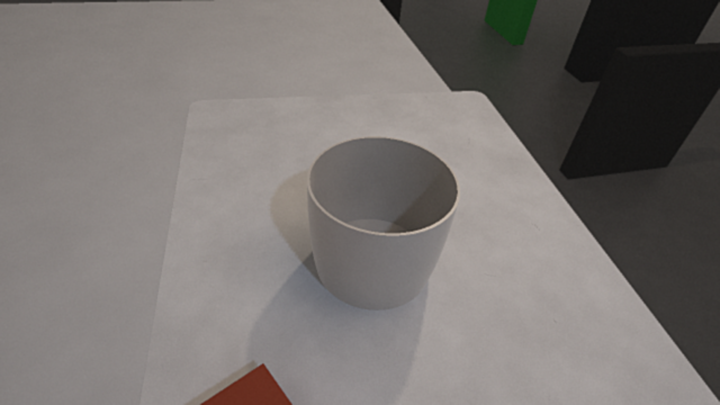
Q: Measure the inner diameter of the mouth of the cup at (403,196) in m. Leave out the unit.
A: 0.093
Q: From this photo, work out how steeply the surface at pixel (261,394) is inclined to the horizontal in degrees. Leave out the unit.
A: 0
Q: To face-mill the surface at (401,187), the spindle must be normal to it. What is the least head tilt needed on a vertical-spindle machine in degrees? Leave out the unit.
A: 86
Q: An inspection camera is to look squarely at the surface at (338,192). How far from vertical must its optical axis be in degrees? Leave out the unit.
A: 86
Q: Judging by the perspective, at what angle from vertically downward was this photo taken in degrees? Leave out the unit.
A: 48
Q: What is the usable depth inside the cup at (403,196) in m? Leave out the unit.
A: 0.076
